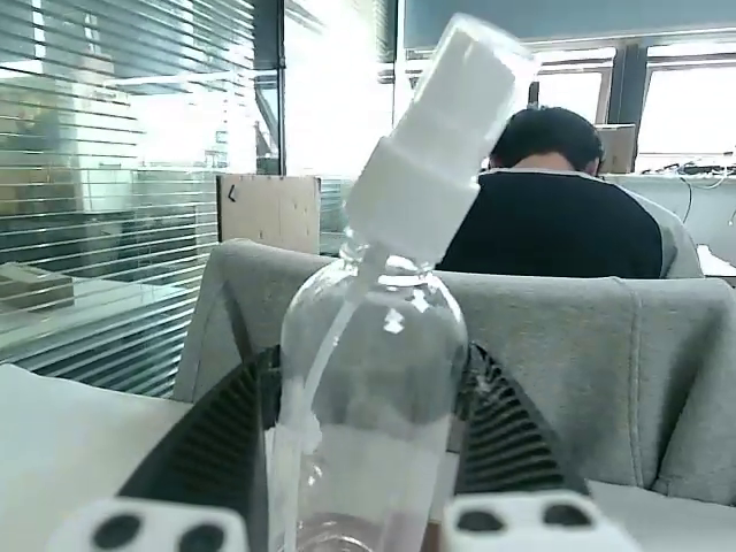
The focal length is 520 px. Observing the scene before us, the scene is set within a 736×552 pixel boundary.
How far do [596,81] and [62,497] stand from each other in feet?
7.416

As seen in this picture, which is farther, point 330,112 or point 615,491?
point 330,112

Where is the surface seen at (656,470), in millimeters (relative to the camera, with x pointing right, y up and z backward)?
(235, -165, -440)

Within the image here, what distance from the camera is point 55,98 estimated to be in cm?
107.0

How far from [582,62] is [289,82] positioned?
48.05 inches

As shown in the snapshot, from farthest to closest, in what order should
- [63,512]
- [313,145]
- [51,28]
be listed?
[313,145]
[51,28]
[63,512]

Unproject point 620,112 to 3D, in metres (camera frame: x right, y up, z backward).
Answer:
(0.967, 0.659, -2.087)

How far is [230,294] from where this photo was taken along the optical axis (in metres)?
0.547

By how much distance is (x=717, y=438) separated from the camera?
0.402 metres

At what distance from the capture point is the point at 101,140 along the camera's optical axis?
1162 millimetres

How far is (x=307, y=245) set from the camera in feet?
4.619

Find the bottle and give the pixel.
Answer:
[368,381]

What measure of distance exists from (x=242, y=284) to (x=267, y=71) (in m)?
1.263

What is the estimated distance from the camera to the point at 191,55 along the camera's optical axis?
1.361 m

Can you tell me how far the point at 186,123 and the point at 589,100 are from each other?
1.597 meters

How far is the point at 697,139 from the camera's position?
2.033 m

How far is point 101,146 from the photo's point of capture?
116.3cm

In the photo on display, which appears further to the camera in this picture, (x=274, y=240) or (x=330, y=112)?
(x=330, y=112)
